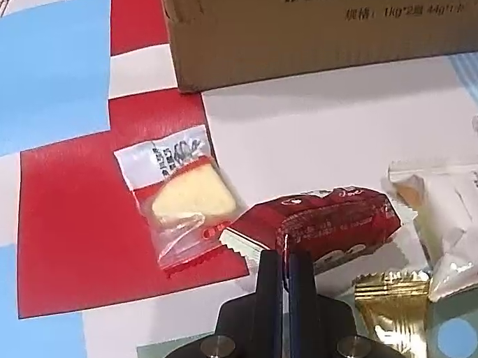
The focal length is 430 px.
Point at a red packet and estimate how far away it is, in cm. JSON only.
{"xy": [318, 231], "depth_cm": 12.8}
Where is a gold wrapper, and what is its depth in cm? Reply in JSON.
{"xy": [395, 315], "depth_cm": 14.1}
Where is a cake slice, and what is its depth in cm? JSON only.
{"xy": [185, 203], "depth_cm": 16.6}
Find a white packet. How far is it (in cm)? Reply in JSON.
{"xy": [465, 224], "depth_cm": 14.5}
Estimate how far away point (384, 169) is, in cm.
19.2
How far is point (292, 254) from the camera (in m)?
0.118
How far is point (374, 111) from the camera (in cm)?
21.4
